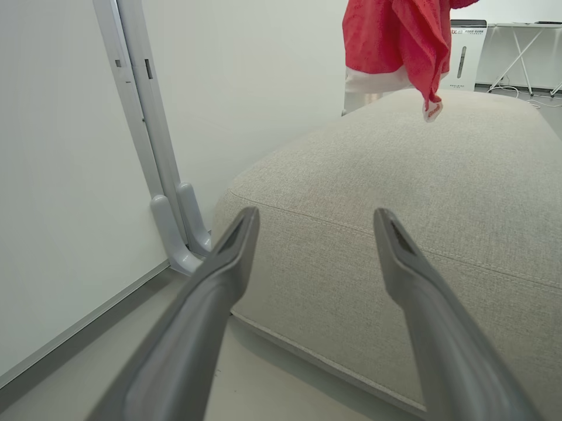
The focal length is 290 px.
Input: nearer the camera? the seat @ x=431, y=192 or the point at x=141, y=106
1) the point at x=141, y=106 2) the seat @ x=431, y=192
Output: 2
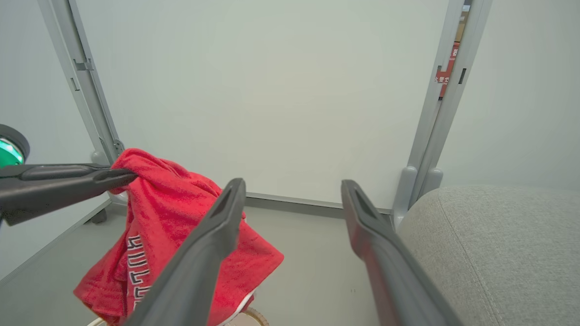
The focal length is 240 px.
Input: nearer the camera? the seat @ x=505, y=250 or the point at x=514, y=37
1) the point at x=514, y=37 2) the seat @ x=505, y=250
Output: 2
